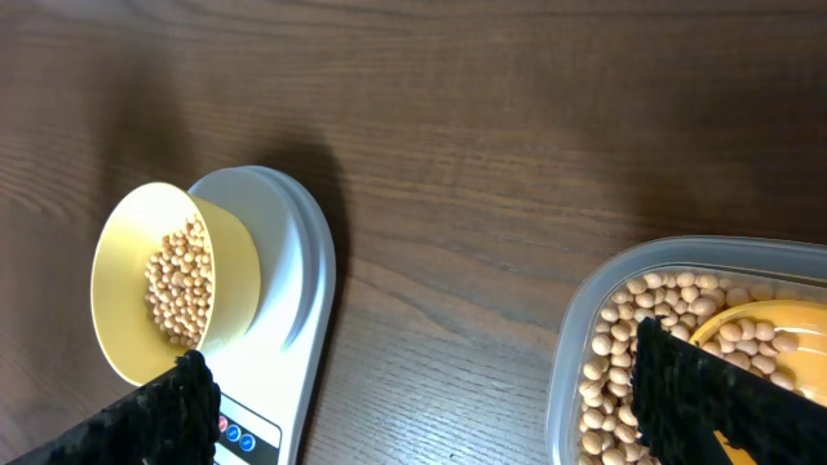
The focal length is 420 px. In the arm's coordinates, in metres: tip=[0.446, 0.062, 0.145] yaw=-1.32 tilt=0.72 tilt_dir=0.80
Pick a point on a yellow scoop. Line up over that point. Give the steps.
Yellow scoop: at (796, 317)
Spot straight below the gripper: (524, 336)
Error right in the image ≈ 0.098 m
Error up in the image ≈ 0.014 m
Image right, in the arm's axes = (cos(yaw), sin(yaw)) = (cos(-1.32), sin(-1.32)) = (0.248, -0.969)
Image up, in the arm's axes = (-sin(yaw), cos(yaw)) = (0.969, 0.248)
Move = error right × image right + error up × image up = 0.098 × (0.248, -0.969) + 0.014 × (0.969, 0.248) = (0.038, -0.091) m
New position = tip + move = (0.446, 0.062) + (0.038, -0.091) = (0.484, -0.029) m
Length of the move = √(0.038² + (-0.091)²) = 0.099 m
Lined up to begin with (within 0.02 m)? 0.099 ≥ 0.02, so no
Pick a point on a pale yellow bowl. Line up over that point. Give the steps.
Pale yellow bowl: at (150, 213)
Spot straight below the gripper: (524, 336)
Error right in the image ≈ -0.221 m
Error up in the image ≈ 0.073 m
Image right, in the arm's axes = (cos(yaw), sin(yaw)) = (cos(-1.32), sin(-1.32)) = (0.248, -0.969)
Image up, in the arm's axes = (-sin(yaw), cos(yaw)) = (0.969, 0.248)
Move = error right × image right + error up × image up = -0.221 × (0.248, -0.969) + 0.073 × (0.969, 0.248) = (0.016, 0.232) m
New position = tip + move = (0.446, 0.062) + (0.016, 0.232) = (0.462, 0.294) m
Length of the move = √(0.016² + 0.232²) = 0.233 m
Lined up to begin with (within 0.02 m)? 0.233 ≥ 0.02, so no
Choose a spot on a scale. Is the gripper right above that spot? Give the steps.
Scale: at (265, 366)
Spot straight below the gripper: (524, 336)
Error right in the image ≈ -0.165 m
Error up in the image ≈ -0.025 m
Image right, in the arm's axes = (cos(yaw), sin(yaw)) = (cos(-1.32), sin(-1.32)) = (0.248, -0.969)
Image up, in the arm's axes = (-sin(yaw), cos(yaw)) = (0.969, 0.248)
Move = error right × image right + error up × image up = -0.165 × (0.248, -0.969) + (-0.025) × (0.969, 0.248) = (-0.065, 0.154) m
New position = tip + move = (0.446, 0.062) + (-0.065, 0.154) = (0.381, 0.216) m
Length of the move = √((-0.065)² + 0.154²) = 0.167 m
Lined up (within 0.02 m)? 0.167 ≥ 0.02, so no
